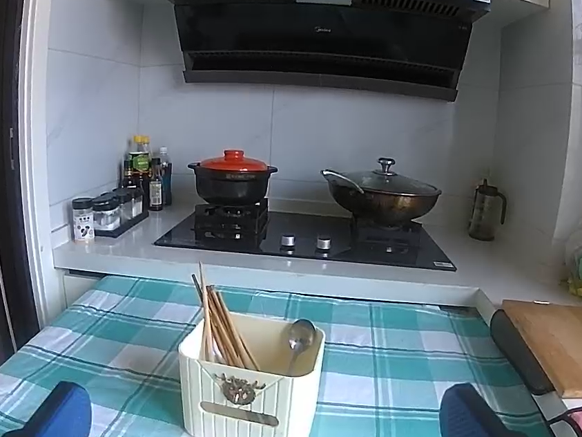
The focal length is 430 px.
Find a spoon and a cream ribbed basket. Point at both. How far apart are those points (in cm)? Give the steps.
Spoon: at (299, 334), depth ≈ 55.3 cm
Cream ribbed basket: at (273, 424), depth ≈ 47.0 cm
Gap in the image plane ≈ 10.1 cm
Depth gap = 55.3 − 47.0 = 8.3 cm
Distance = √(gap in the image plane² + depth gap²) = √(10.1² + 8.3²) = 13.1 cm
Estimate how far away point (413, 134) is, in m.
1.332
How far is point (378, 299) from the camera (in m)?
0.910
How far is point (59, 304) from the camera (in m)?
1.022
